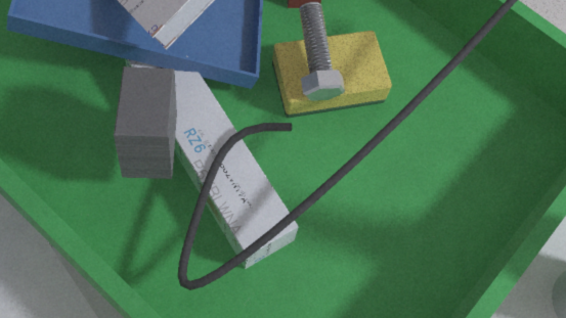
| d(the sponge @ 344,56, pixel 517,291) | 240 mm |
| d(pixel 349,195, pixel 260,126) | 99 mm |
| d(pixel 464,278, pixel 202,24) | 304 mm |
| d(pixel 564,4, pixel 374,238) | 1216 mm |
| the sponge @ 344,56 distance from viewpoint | 584 mm |
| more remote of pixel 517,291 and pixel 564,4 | pixel 564,4 |
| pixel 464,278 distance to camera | 544 mm |
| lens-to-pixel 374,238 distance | 552 mm |
